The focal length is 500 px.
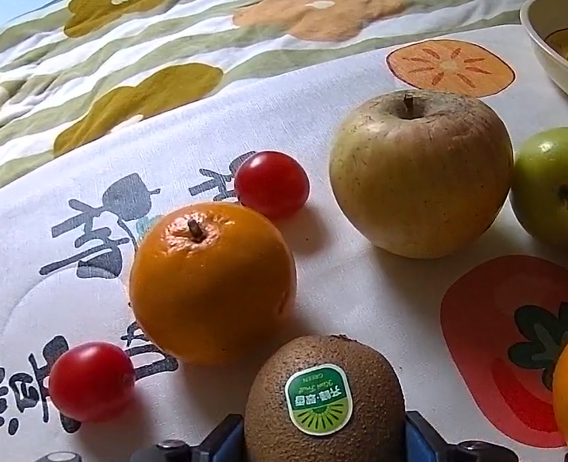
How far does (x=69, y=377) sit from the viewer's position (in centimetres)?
16.2

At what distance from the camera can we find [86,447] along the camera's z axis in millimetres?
166

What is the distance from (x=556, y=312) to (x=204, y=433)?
0.144 m

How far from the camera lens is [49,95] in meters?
0.771

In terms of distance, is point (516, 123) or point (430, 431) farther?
point (516, 123)

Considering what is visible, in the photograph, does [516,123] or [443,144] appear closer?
[443,144]

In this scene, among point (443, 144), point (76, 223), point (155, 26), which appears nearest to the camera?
point (443, 144)

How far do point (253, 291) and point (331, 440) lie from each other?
2.36 inches

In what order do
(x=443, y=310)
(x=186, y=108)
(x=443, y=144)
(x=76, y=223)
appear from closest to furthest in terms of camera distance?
(x=443, y=144) < (x=443, y=310) < (x=76, y=223) < (x=186, y=108)

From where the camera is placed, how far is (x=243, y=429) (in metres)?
0.133

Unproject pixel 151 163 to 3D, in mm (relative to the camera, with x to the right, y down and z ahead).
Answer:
(-74, -39, 274)

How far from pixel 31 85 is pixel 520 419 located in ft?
3.004

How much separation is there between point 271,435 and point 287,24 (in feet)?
2.474

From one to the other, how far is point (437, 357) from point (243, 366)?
0.072 m

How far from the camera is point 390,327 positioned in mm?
185

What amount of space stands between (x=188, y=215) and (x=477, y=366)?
116mm

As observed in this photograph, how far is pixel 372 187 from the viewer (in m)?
0.174

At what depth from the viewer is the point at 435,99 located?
188 millimetres

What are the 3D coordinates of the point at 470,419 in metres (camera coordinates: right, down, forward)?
(0.064, 0.064, 0.156)

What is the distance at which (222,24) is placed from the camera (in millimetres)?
798

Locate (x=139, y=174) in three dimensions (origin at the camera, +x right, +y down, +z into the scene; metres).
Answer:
(-0.079, -0.032, 0.270)

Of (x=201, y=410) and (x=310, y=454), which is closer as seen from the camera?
(x=310, y=454)

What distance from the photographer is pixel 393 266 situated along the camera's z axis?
204 mm
